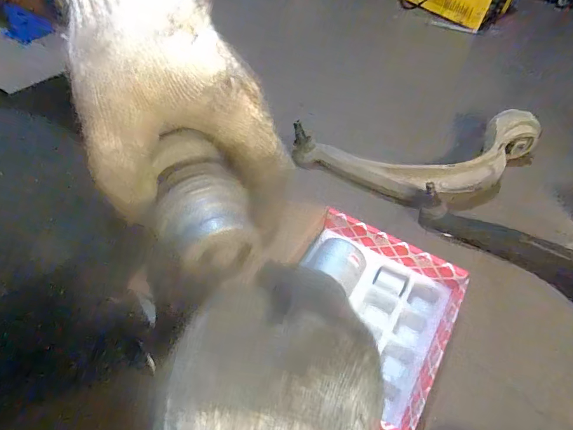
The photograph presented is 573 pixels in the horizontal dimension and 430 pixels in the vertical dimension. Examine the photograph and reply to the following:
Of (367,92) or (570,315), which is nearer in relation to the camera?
(570,315)

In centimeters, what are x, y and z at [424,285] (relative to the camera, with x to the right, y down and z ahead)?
(20.2, 10.3, 57.9)

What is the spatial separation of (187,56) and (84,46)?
0.137 ft

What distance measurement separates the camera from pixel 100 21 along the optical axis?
6.49 inches

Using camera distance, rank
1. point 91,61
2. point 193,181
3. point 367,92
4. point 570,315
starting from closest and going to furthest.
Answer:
point 91,61 < point 193,181 < point 570,315 < point 367,92

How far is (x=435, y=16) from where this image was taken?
1.23m

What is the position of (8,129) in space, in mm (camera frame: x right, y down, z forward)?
(-203, -62, 284)

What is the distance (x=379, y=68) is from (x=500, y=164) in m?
0.52

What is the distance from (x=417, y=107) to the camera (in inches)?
40.96

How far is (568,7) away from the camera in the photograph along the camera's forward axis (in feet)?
4.28

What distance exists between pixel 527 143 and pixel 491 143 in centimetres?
7.4

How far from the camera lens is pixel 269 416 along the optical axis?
111 mm

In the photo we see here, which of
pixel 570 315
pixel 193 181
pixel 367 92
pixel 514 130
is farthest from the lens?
pixel 367 92

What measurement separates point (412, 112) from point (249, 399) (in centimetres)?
102.3

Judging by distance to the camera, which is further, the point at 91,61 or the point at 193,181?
the point at 193,181

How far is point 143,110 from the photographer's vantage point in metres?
0.17

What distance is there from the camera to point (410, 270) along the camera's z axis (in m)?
0.59

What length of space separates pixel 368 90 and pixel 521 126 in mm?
446

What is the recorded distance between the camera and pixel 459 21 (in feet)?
3.99

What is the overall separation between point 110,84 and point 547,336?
72.5 cm

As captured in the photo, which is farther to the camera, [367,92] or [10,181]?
[367,92]

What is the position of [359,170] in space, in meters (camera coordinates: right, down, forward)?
(0.135, -0.082, 0.736)

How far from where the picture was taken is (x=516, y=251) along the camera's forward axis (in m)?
0.67
